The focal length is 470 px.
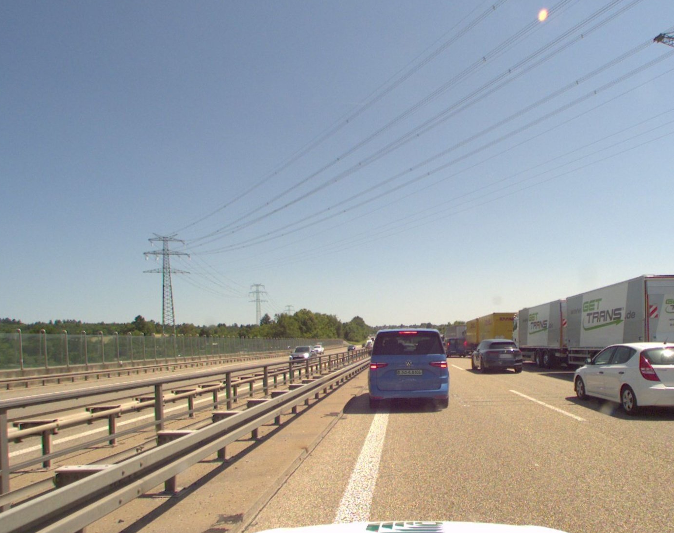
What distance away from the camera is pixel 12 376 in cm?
3076

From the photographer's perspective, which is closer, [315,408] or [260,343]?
[315,408]

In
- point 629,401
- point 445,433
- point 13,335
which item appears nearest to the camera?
point 445,433

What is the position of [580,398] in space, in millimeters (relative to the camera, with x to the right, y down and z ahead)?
(6464, 3375, 11384)

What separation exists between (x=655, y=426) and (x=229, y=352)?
208 ft

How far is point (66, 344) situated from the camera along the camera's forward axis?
3581cm

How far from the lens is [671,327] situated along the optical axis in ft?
46.0

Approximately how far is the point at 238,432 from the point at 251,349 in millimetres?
72883

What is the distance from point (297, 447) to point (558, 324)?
66.3 feet

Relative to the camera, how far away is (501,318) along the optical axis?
40111 mm

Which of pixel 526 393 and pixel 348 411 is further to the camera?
pixel 526 393

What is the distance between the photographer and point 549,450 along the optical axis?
5.96 m

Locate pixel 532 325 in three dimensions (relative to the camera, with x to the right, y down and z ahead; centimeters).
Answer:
(1203, 347, 2721)

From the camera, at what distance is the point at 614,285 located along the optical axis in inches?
659

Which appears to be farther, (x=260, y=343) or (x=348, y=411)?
(x=260, y=343)

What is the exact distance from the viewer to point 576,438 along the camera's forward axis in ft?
21.3

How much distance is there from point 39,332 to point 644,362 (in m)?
36.2

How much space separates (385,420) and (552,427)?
3.21 metres

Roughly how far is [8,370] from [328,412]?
28514 millimetres

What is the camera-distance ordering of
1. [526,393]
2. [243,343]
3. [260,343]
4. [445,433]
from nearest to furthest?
[445,433] < [526,393] < [243,343] < [260,343]

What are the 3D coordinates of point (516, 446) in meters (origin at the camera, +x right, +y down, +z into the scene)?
(2.61, 2.55, 6.24)

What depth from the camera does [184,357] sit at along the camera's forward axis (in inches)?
2091

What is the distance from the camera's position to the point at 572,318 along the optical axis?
20700 mm
